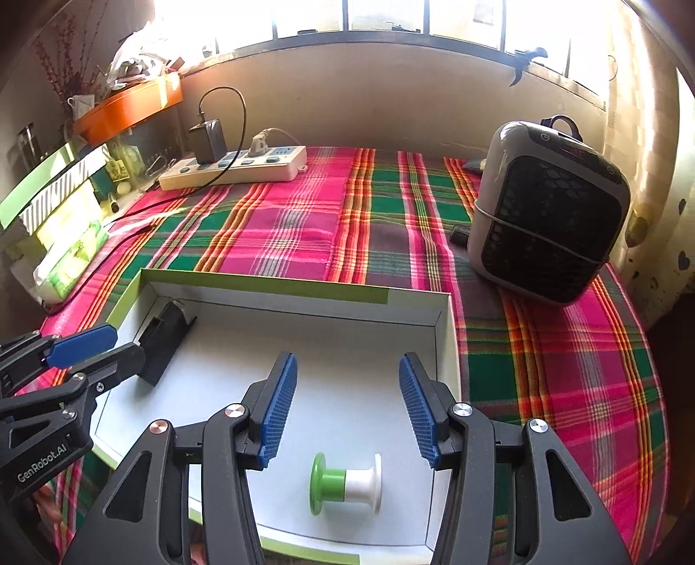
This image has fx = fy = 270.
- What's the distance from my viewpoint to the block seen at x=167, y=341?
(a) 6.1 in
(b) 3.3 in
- (a)
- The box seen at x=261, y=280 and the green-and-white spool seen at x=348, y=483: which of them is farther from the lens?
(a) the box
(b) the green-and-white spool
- (a)
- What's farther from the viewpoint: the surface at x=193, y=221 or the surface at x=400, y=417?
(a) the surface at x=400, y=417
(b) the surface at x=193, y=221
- (b)
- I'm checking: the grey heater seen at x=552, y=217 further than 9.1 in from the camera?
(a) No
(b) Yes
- (a)
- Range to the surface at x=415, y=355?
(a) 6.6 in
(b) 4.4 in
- (b)
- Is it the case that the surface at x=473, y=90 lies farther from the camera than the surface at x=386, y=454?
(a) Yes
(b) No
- (a)
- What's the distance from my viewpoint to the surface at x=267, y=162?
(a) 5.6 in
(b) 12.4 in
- (b)
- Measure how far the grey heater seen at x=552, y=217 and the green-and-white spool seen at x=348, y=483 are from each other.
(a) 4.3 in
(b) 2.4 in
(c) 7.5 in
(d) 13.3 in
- (c)
